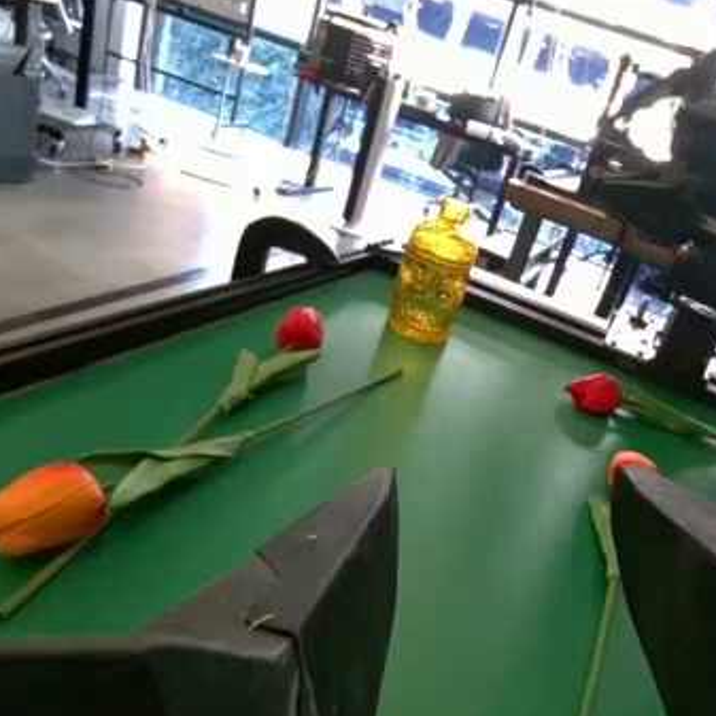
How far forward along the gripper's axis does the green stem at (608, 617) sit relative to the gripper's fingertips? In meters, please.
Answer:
0.198
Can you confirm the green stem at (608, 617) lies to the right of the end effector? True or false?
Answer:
True.
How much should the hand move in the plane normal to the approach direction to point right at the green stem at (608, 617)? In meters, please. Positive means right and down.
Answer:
0.076, 0.183
